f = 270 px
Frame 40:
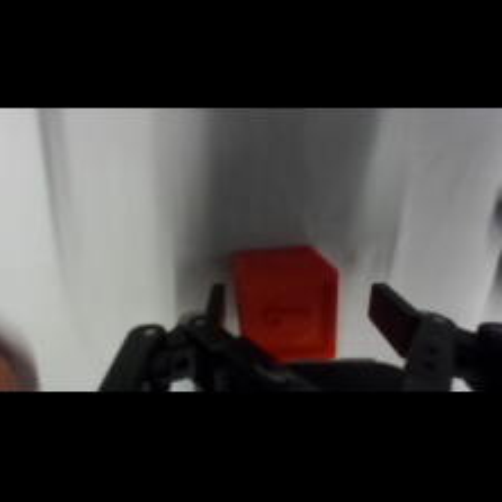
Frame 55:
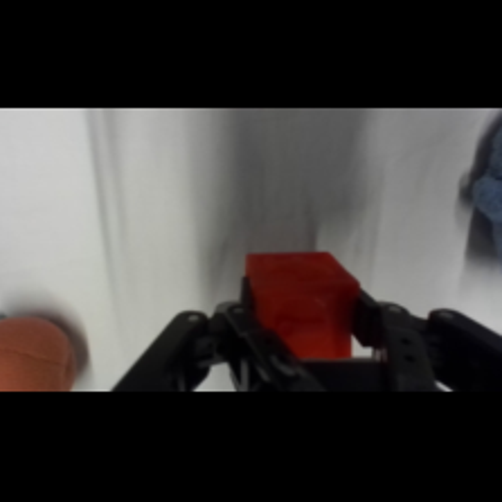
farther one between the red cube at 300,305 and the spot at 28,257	the spot at 28,257
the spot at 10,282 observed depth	24.6 cm
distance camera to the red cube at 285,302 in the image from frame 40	15.1 cm
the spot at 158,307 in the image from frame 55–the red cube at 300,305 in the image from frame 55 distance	16.8 cm
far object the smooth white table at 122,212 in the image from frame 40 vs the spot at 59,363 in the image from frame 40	the spot at 59,363 in the image from frame 40
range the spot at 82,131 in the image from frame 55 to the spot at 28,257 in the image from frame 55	12.2 cm
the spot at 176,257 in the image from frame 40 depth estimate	19.0 cm
